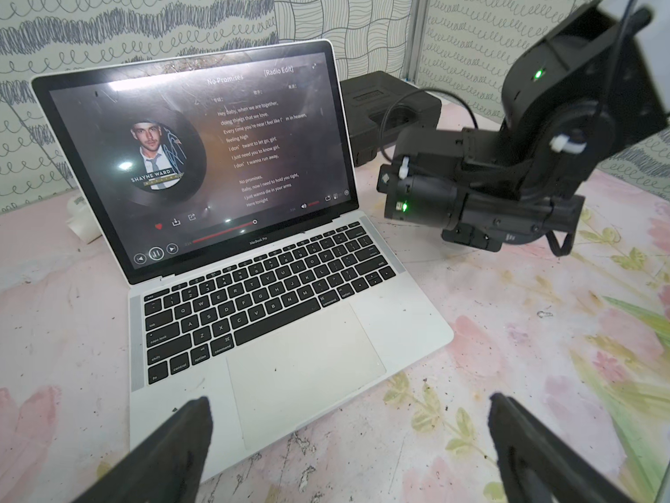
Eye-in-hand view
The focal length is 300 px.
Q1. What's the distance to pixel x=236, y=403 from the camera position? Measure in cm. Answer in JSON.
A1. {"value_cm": 27.3}

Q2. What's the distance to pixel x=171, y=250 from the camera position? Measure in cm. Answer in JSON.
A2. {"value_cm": 35.8}

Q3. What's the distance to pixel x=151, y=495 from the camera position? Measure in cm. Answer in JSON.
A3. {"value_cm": 7.4}

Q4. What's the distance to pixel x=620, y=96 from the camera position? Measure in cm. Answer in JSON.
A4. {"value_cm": 14.8}

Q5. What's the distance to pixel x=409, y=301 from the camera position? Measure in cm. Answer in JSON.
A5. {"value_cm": 33.3}

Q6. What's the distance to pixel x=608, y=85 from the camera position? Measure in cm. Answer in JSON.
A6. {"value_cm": 14.4}

